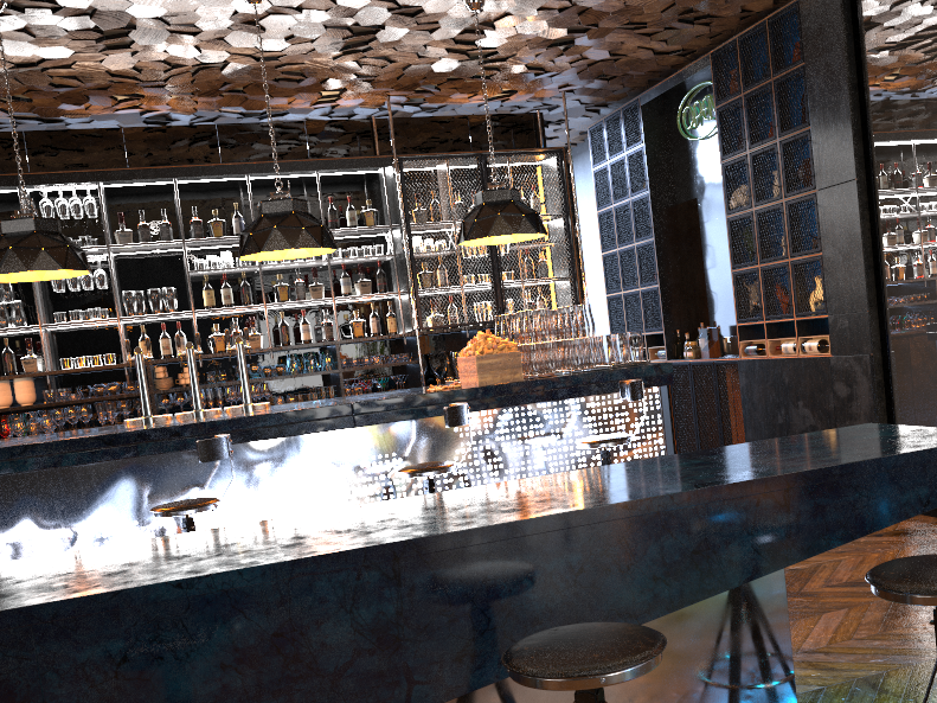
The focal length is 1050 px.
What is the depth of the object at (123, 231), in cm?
845.0
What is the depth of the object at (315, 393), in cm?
893.7
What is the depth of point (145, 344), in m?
8.499
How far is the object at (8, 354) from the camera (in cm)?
817.6
